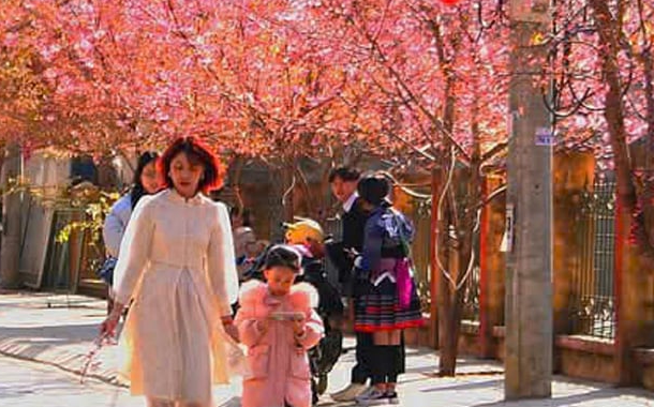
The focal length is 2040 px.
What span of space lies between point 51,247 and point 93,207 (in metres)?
7.39

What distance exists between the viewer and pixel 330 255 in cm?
1562

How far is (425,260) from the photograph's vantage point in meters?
22.9

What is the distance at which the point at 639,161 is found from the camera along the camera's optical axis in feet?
58.4

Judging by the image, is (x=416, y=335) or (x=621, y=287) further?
(x=416, y=335)

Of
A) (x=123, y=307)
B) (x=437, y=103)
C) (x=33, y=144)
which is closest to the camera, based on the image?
(x=123, y=307)

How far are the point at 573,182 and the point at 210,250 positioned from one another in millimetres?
8030

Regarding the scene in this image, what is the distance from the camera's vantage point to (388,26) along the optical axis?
18501 millimetres

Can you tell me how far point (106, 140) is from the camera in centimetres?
2867

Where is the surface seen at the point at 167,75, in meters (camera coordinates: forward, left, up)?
(23.04, 1.79, 1.44)

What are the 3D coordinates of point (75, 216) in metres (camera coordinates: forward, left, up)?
(34.86, 4.28, -0.23)

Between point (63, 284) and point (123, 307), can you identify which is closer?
point (123, 307)

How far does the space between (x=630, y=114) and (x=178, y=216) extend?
8.13 meters

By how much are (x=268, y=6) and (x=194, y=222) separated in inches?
414

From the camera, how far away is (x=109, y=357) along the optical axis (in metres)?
21.0

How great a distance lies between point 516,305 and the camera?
51.6 feet

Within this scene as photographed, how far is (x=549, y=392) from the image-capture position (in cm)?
1578

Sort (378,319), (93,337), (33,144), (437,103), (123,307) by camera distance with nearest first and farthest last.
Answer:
(123,307) < (378,319) < (437,103) < (93,337) < (33,144)

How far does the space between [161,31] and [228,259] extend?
11671mm

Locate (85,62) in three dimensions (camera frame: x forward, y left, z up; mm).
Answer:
(26454, 3122, 1820)

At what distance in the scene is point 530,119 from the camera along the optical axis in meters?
15.6

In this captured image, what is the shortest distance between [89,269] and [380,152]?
12440 millimetres

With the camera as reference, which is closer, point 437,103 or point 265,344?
point 265,344
